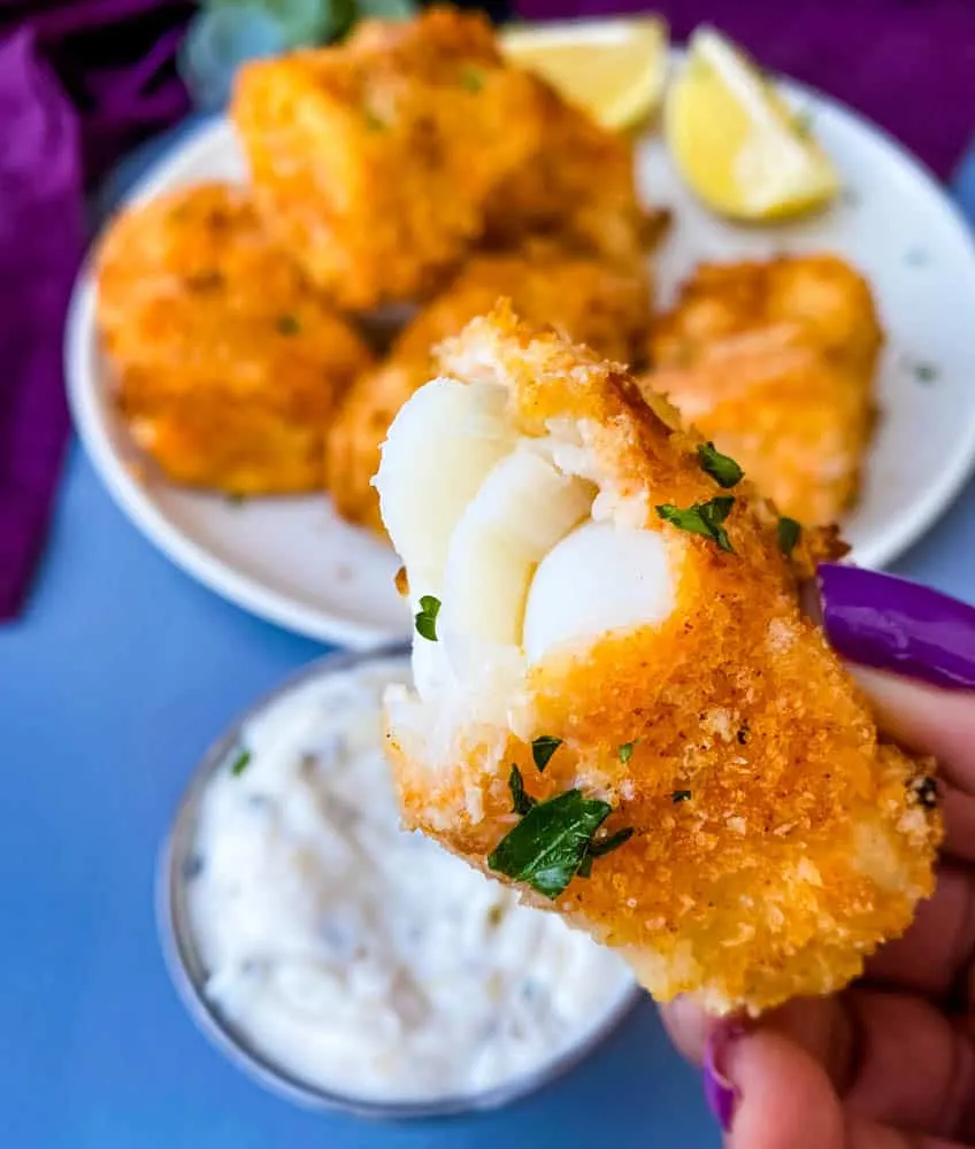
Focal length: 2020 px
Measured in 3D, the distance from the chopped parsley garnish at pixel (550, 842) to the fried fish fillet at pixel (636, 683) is 0.02 meters.
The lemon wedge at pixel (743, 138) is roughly 0.03 meters across.
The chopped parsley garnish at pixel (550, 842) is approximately 0.01 meters in width.
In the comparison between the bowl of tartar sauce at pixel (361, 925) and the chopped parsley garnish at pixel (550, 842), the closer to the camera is the chopped parsley garnish.
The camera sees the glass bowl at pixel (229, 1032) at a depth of 0.30 meters.
